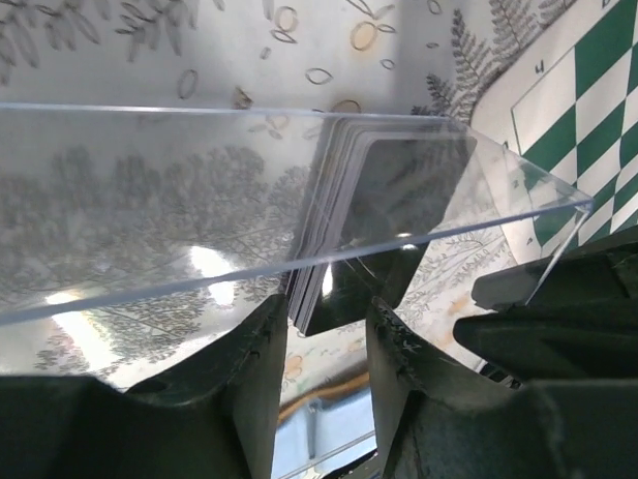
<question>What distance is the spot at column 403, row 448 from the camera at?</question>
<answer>Estimated at 6.9 centimeters.</answer>
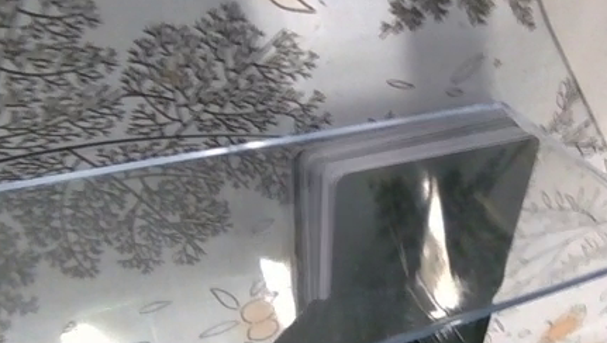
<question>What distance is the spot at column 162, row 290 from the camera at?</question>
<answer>Estimated at 14.8 centimeters.</answer>
